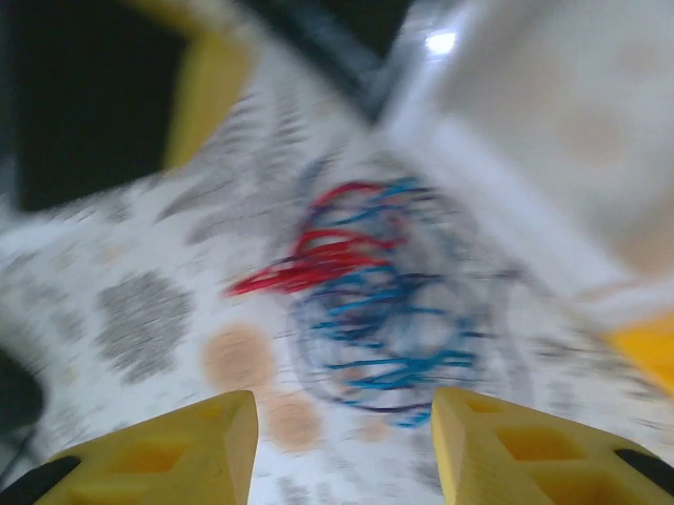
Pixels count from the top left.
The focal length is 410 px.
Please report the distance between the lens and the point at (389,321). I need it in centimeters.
20.1 cm.
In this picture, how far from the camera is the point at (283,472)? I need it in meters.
I'd estimate 0.207 m.
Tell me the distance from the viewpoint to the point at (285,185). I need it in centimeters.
Depth: 21.2 cm.
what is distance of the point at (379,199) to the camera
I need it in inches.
Maybe 8.0 in.
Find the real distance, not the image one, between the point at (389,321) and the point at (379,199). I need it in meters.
They're about 0.060 m apart.
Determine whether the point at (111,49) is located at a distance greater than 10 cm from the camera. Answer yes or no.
No
